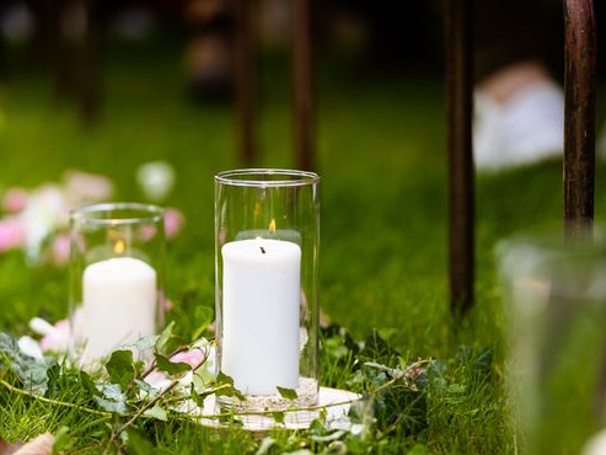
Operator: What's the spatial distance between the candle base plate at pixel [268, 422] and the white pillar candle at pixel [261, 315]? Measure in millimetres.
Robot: Just about 98 mm.
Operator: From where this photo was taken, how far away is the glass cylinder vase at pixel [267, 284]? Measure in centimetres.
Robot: 179.5 cm.
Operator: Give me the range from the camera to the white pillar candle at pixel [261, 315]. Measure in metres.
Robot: It's roughly 1.802 m from the lens.
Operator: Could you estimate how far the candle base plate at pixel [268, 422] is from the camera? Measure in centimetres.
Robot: I'd estimate 179.0 cm.
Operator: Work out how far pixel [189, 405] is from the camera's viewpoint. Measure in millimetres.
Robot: 1822 mm from the camera.
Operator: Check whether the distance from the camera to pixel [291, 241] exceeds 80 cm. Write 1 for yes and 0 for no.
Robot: 1
